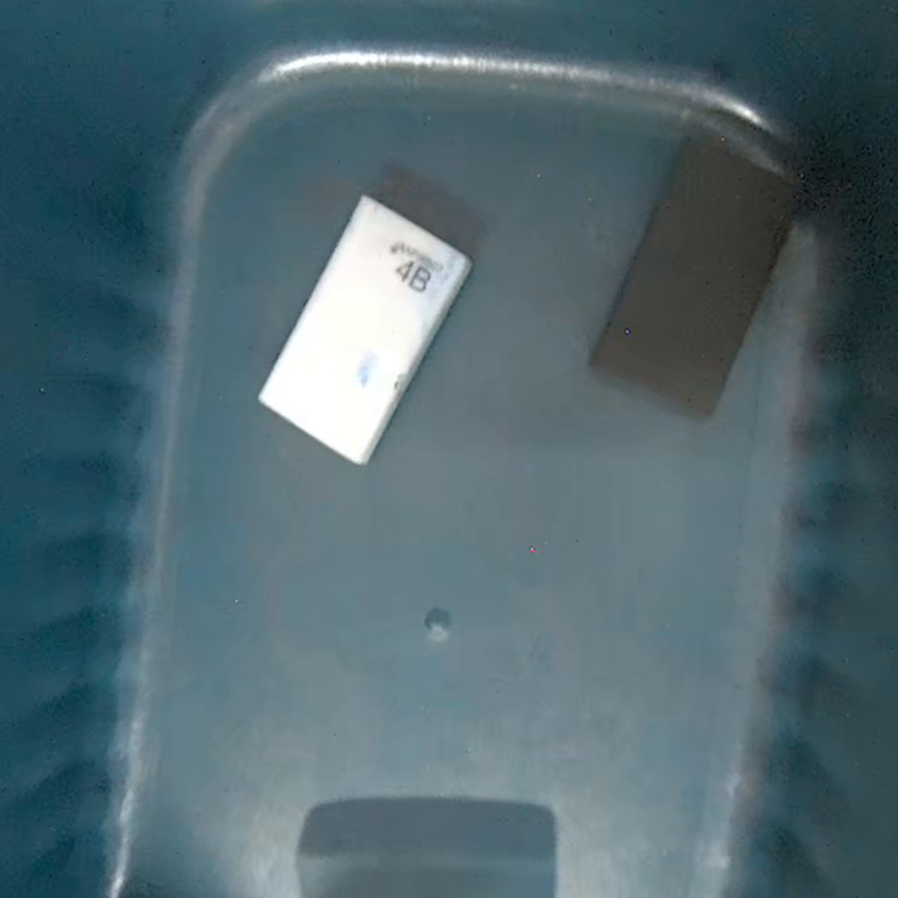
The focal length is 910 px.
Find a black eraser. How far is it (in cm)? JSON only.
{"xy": [703, 263], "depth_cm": 17.0}
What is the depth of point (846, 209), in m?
0.166
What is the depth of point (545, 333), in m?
0.183
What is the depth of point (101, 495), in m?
0.190
